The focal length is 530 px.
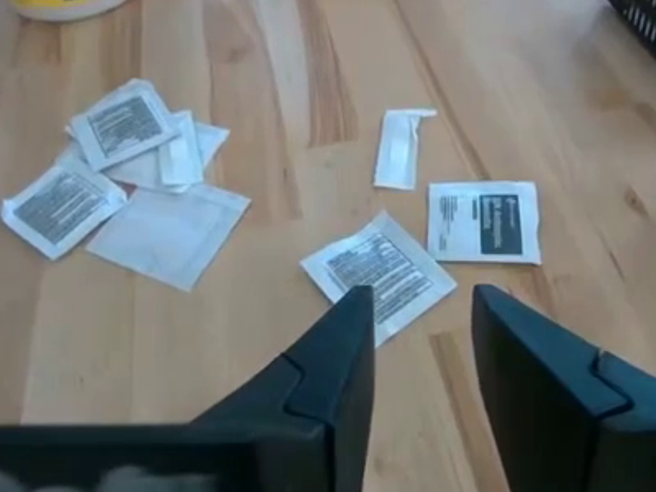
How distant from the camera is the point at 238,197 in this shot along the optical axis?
0.296 m

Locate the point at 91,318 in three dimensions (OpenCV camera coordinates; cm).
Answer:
(-11.0, 3.4, 26.5)

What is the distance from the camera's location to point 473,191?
279 millimetres

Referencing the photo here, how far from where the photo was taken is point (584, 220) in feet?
0.861

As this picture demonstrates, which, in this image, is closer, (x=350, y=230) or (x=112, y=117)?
(x=350, y=230)

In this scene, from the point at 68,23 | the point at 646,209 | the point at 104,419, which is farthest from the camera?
the point at 68,23

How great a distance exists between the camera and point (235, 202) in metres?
0.294

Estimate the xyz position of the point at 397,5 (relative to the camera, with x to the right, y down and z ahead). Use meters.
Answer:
(0.051, -0.177, 0.382)

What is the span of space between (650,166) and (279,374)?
282 mm

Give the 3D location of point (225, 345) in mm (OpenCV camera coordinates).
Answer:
(-45, 44, 249)

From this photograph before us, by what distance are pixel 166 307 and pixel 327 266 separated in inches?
3.07

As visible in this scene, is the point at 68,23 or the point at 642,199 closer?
the point at 642,199

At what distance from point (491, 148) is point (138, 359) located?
211 mm

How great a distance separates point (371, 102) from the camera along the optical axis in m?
0.327

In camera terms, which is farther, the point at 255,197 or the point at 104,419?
the point at 255,197

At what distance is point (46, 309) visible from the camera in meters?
0.270

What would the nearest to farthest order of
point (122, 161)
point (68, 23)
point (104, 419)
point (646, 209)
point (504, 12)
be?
point (104, 419) < point (646, 209) < point (122, 161) < point (504, 12) < point (68, 23)

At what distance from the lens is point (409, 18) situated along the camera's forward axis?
0.371m

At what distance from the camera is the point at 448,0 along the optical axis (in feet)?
1.242

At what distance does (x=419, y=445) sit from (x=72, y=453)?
0.196 meters

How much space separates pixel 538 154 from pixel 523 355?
24.1cm

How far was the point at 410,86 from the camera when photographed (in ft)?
1.087

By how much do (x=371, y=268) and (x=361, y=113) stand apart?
110 millimetres
